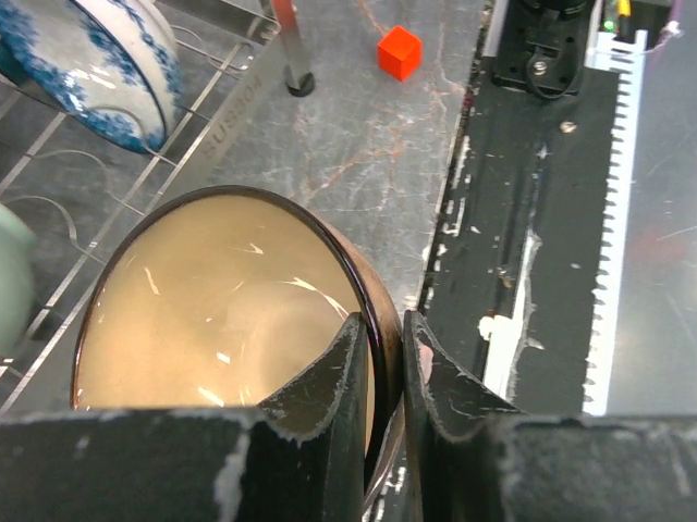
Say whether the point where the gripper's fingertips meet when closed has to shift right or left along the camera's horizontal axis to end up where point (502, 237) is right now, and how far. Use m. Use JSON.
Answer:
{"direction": "right", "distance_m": 0.099}

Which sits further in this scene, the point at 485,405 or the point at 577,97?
the point at 577,97

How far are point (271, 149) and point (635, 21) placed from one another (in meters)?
0.32

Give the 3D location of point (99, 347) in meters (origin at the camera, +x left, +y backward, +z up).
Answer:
(0.096, -0.192, -0.034)

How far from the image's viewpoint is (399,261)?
1.090 feet

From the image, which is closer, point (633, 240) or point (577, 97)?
point (633, 240)

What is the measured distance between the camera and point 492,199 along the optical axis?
1.110 ft

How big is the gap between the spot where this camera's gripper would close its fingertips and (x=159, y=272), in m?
0.10

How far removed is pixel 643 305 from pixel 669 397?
6.2cm

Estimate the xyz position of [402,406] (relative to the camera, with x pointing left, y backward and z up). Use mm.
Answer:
(-16, -138, -43)

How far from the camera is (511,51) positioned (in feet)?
1.20

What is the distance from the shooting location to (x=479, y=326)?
1.022 ft

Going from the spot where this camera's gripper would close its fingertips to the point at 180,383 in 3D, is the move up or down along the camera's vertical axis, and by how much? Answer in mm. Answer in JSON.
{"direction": "down", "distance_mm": 33}

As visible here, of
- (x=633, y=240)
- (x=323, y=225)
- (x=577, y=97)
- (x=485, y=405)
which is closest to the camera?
(x=485, y=405)

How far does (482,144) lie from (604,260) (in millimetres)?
124

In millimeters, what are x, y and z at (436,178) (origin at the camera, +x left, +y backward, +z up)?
(-66, -348, 61)

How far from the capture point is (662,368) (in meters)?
0.29

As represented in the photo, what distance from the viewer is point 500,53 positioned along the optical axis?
0.37m

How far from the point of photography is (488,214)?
1.099 ft

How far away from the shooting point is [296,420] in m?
0.07

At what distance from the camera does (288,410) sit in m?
0.08

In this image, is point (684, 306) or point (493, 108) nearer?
point (684, 306)

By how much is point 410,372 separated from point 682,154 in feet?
1.15

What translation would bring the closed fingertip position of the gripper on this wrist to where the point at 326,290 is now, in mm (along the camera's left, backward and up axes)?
(21, -42, 7)

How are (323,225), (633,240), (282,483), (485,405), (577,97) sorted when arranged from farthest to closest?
(577,97) → (633,240) → (323,225) → (485,405) → (282,483)

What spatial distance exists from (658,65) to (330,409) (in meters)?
0.42

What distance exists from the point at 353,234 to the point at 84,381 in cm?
19.7
